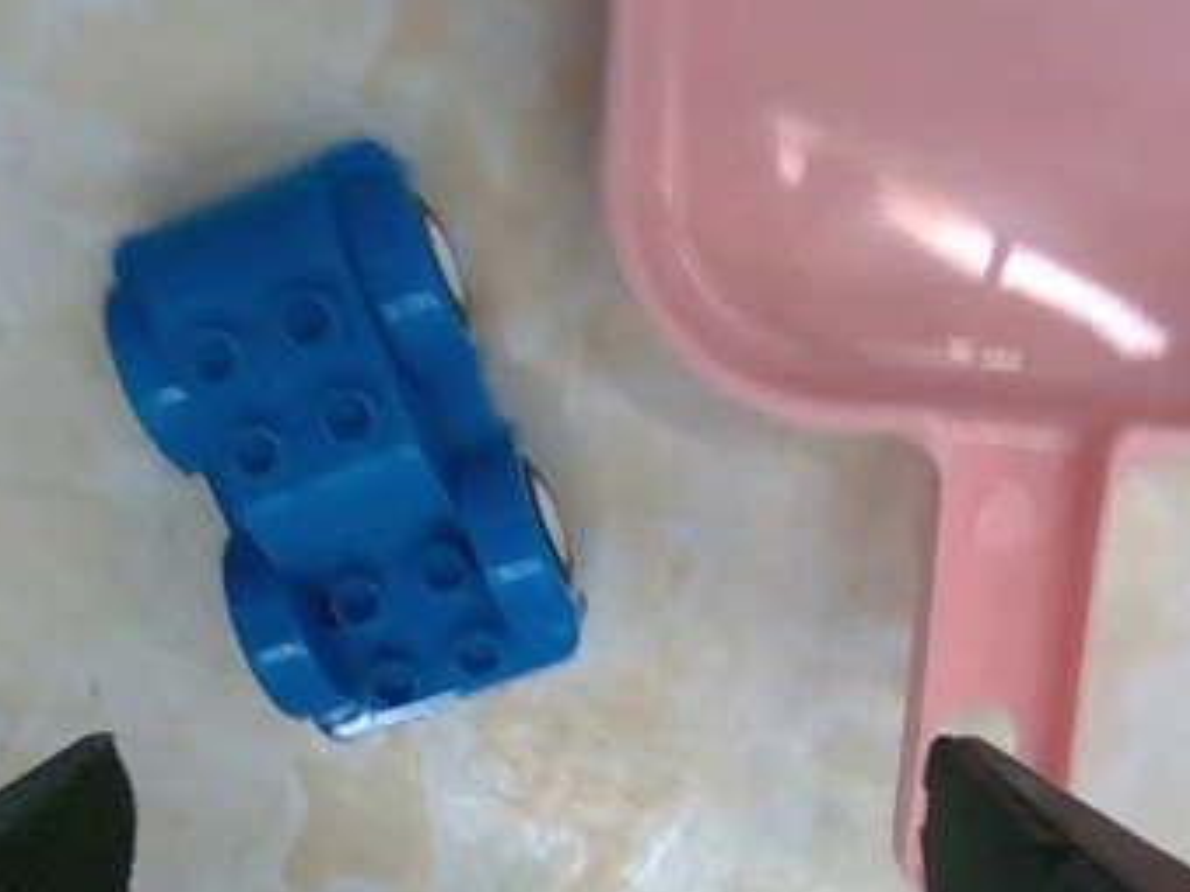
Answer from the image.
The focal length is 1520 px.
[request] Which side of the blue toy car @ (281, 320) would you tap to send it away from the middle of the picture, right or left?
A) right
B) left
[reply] A) right
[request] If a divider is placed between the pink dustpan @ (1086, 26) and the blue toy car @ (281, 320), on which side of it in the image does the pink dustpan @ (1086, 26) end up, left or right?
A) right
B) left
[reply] A) right
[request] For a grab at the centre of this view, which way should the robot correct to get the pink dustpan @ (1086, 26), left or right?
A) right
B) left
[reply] A) right
